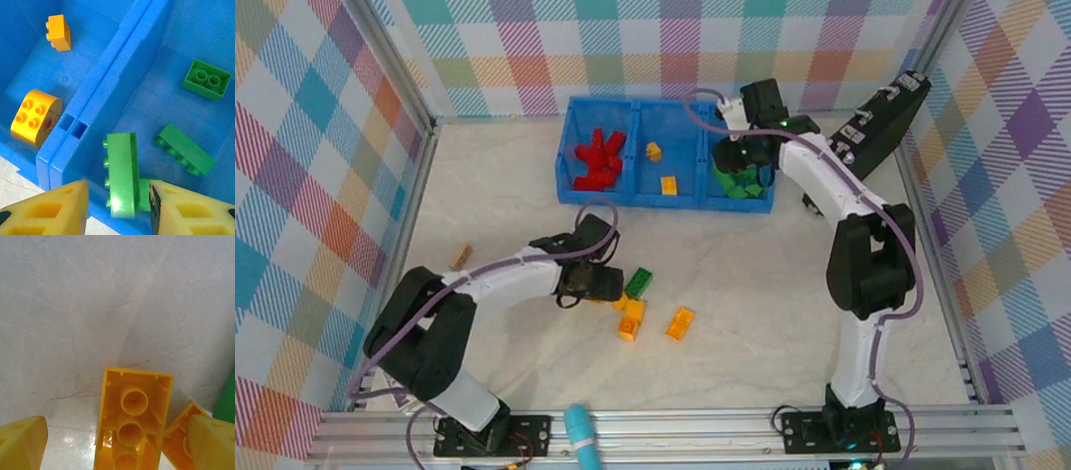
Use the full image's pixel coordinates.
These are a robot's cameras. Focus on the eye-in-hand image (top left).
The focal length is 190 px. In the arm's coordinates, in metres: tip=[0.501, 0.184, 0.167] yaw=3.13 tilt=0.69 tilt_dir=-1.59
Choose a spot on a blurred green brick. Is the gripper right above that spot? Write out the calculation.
Blurred green brick: pixel (122, 174)
Spot straight below the gripper: (118, 187)
Error right in the picture ≈ 0.002 m
Error up in the picture ≈ 0.007 m
Picture right, in the arm's axes = (cos(yaw), sin(yaw)) = (cos(3.13), sin(3.13)) = (-1.000, 0.012)
Picture up, in the arm's axes = (-sin(yaw), cos(yaw)) = (-0.012, -1.000)
Move = error right · picture right + error up · picture up = 0.002 · (-1.000, 0.012) + 0.007 · (-0.012, -1.000) = (-0.002, -0.007) m
Target = tip + move = (0.501, 0.184) + (-0.002, -0.007) = (0.499, 0.177) m
Distance to move = √((-0.002)² + (-0.007)²) = 0.007 m
Lined up (within 0.02 m)? 0.007 < 0.02, so yes
